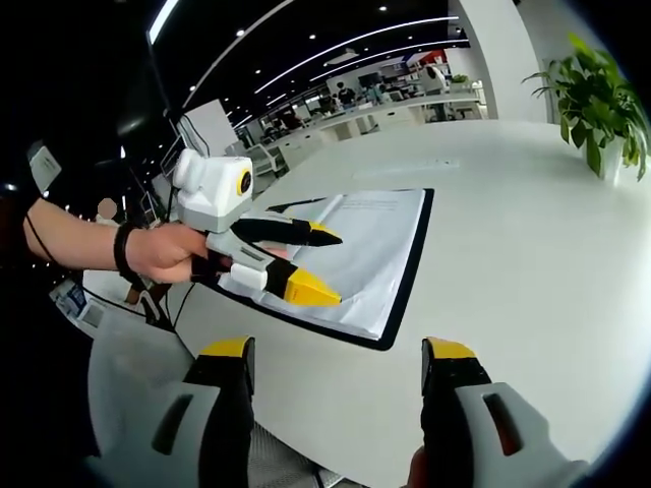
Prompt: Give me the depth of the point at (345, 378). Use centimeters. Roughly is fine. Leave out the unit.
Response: 18

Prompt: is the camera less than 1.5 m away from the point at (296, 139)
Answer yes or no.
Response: no

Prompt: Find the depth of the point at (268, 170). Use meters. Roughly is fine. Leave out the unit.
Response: 3.12

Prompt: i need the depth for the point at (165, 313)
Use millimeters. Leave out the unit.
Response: 425

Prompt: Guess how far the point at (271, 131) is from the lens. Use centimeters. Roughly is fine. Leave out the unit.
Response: 461

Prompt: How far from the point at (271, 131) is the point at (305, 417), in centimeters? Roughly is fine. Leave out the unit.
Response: 562

